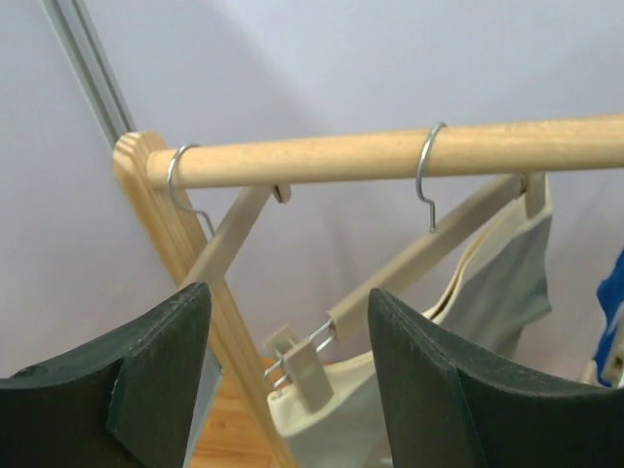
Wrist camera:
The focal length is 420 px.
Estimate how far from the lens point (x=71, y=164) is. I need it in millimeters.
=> Roughly 497 millimeters.
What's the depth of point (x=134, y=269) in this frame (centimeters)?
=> Roughly 60.7 centimeters.
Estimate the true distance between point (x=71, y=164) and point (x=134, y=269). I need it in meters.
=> Roughly 0.180 meters.
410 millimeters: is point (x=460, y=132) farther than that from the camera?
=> No.
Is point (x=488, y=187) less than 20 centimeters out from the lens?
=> No.
